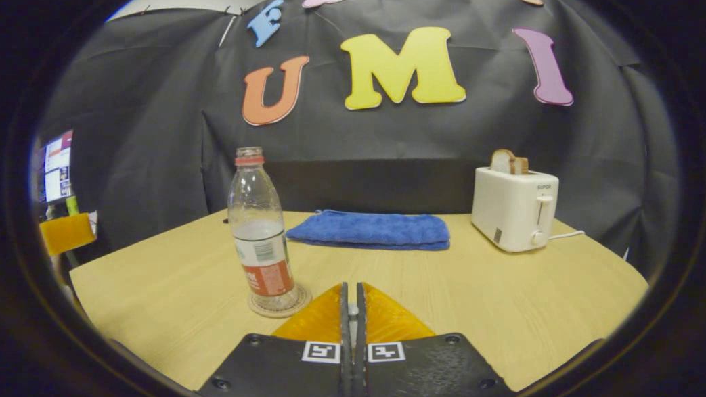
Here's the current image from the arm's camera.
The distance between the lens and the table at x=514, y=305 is 20.1 centimetres.
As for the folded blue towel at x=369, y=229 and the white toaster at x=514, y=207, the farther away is the folded blue towel.
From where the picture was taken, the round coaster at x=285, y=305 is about 23.9 centimetres away.
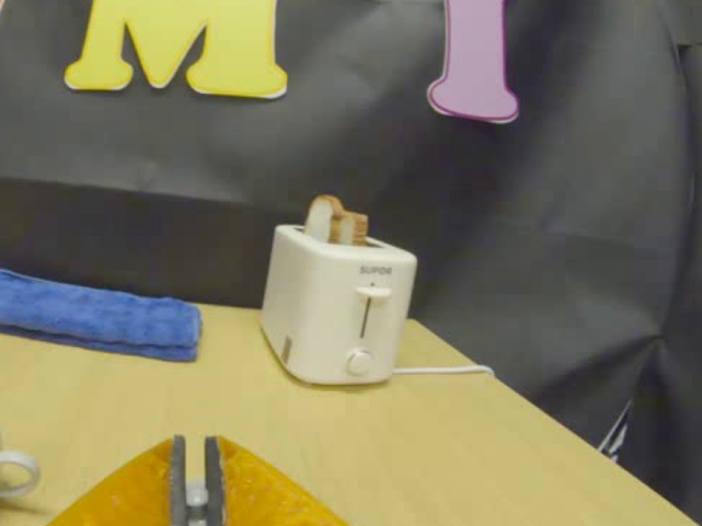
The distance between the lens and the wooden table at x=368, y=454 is 37.5 centimetres.
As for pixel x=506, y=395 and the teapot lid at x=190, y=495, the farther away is pixel x=506, y=395.
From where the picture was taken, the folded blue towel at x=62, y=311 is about 47.8 centimetres away.
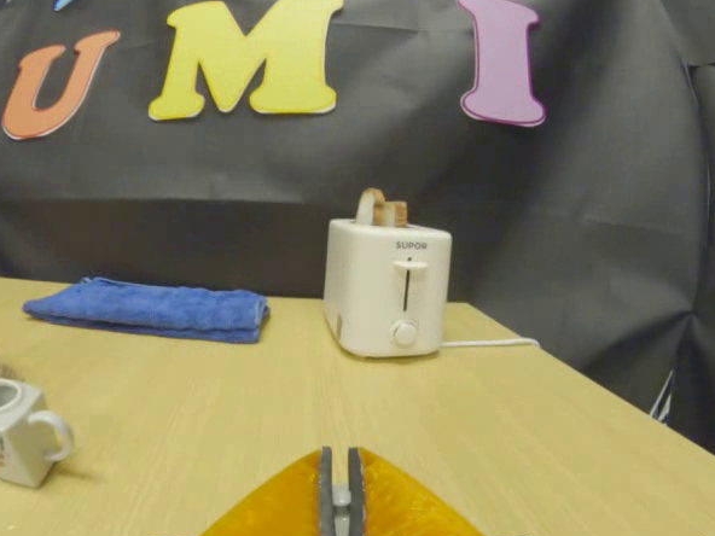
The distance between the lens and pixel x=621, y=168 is 55.2 centimetres.
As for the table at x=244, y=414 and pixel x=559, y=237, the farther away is pixel x=559, y=237.
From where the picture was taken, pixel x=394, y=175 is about 63.2 centimetres away.
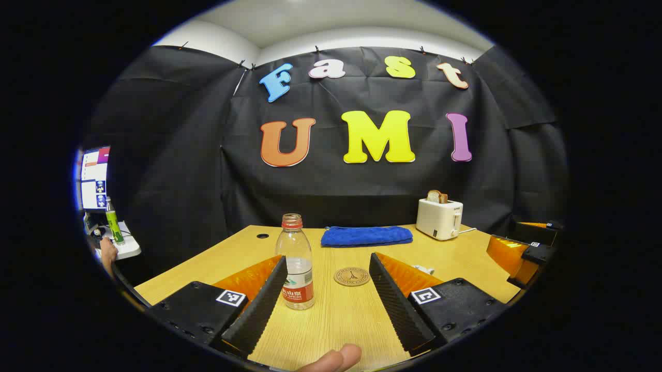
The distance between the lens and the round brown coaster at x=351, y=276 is 32.9 centimetres.
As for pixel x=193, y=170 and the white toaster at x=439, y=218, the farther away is pixel x=193, y=170.
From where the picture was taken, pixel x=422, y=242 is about 50.6 centimetres away.
